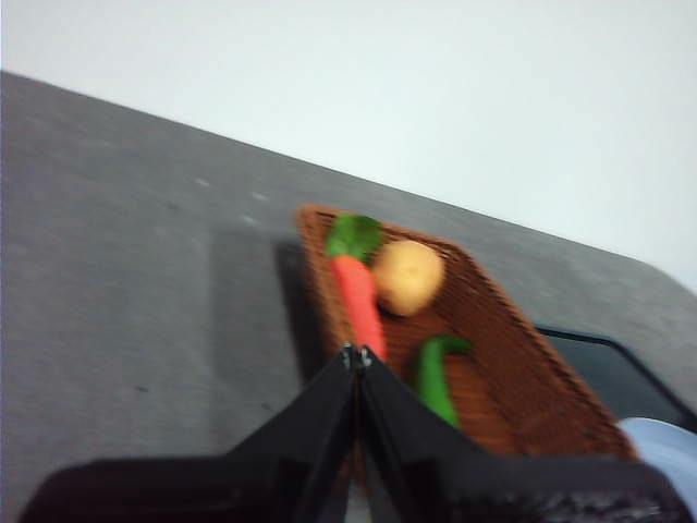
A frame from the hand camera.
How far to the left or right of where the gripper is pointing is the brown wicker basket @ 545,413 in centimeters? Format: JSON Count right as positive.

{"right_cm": 13.6}

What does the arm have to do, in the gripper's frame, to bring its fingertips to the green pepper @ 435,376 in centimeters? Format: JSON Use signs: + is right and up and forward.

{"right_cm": 5.2, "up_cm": -11.5, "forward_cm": 16.8}

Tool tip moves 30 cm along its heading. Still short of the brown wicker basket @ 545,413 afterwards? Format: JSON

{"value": false}

